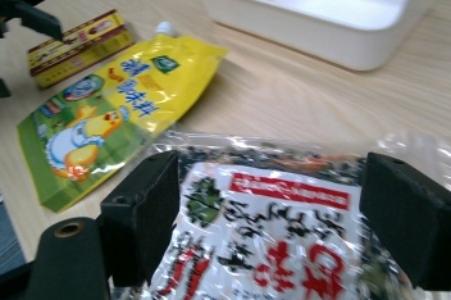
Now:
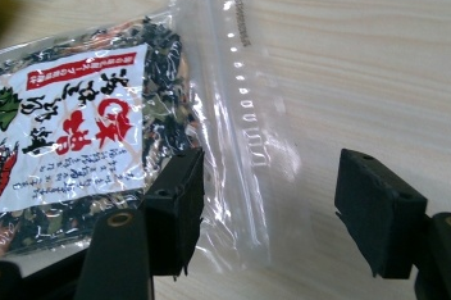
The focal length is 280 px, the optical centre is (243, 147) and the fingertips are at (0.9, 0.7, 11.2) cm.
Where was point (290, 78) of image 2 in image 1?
out of view
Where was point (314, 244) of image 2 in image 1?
out of view
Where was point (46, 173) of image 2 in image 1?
out of view
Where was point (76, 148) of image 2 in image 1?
[278, 287]
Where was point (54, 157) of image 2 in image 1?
[251, 284]
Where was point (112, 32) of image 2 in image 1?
[324, 160]
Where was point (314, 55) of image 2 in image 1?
out of view
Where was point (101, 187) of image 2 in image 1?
out of view
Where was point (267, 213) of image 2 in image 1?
out of view
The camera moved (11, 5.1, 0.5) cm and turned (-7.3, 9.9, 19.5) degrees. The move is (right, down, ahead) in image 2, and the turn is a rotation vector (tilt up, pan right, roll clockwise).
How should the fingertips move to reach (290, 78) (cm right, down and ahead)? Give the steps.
Same point in image 1: out of view, so can't triangulate
Depth ≈ 16.4 cm
Right of the camera = (x - centre x) · depth / focal length = (290 - 243) · 16.4 / 280 = 2.8 cm
Down from the camera = (y - centre y) · depth / focal length = (78 - 147) · 16.4 / 280 = -4.0 cm
From the fingertips = (right, down, depth) - fingertips = (2.8, -4.0, 16.4) - (0.9, 0.7, 11.2) = (1.9, -4.7, 5.2) cm
Between the fingers? no
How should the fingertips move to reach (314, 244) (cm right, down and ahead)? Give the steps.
Same point in image 1: out of view, so can't triangulate
Depth ≈ 12.9 cm
Right of the camera = (x - centre x) · depth / focal length = (314 - 243) · 12.9 / 280 = 3.3 cm
Down from the camera = (y - centre y) · depth / focal length = (244 - 147) · 12.9 / 280 = 4.5 cm
From the fingertips = (right, down, depth) - fingertips = (3.3, 4.5, 12.9) - (0.9, 0.7, 11.2) = (2.4, 3.8, 1.7) cm
Between the fingers? no
